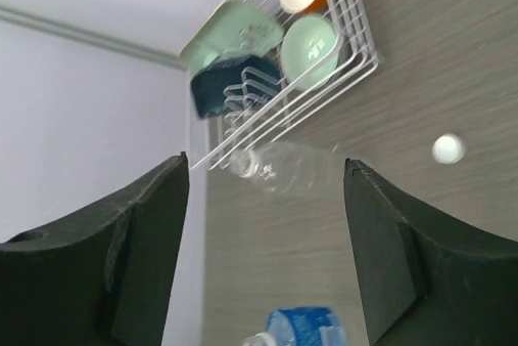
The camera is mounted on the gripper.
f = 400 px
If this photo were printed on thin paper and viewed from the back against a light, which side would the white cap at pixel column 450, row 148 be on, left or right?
Left.
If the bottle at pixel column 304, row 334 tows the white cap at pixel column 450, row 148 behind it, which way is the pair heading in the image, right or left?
Left.
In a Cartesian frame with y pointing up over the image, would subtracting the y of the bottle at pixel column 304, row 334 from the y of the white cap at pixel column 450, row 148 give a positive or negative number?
Positive.
